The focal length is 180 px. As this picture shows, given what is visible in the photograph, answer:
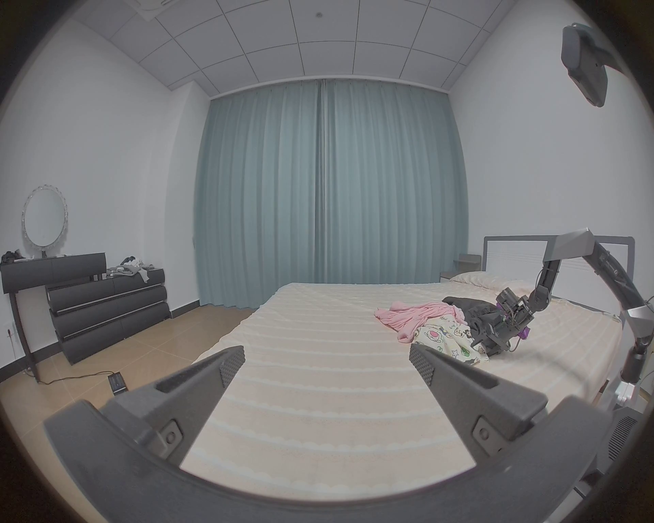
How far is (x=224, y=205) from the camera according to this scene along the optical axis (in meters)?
1.803

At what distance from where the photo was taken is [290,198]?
1.765m

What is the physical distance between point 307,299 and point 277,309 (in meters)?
0.226

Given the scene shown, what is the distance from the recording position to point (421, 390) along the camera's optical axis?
328mm

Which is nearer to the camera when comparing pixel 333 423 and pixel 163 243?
pixel 333 423

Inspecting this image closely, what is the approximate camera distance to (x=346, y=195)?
1723 millimetres

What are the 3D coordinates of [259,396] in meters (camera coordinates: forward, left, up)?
(0.326, 0.150, -0.306)

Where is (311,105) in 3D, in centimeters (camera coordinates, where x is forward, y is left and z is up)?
(163.9, 17.3, 183.3)

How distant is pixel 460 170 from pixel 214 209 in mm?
2958

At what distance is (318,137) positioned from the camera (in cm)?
168.5

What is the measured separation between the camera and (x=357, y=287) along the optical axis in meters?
1.376

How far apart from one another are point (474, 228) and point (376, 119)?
1663 millimetres

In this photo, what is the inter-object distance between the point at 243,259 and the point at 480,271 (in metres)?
2.463

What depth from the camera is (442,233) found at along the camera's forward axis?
1.742 m

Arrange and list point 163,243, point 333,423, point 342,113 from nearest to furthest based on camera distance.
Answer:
1. point 333,423
2. point 163,243
3. point 342,113

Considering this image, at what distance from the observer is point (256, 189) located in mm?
1772

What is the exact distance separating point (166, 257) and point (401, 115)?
307.3 centimetres

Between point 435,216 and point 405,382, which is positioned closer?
point 405,382

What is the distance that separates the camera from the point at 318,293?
1210 millimetres

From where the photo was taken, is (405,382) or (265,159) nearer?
(405,382)

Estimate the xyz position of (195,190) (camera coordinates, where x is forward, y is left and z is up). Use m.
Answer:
(1.770, 1.603, 0.873)

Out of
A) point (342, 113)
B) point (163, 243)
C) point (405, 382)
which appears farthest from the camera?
point (342, 113)

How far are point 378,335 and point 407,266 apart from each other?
135.0cm
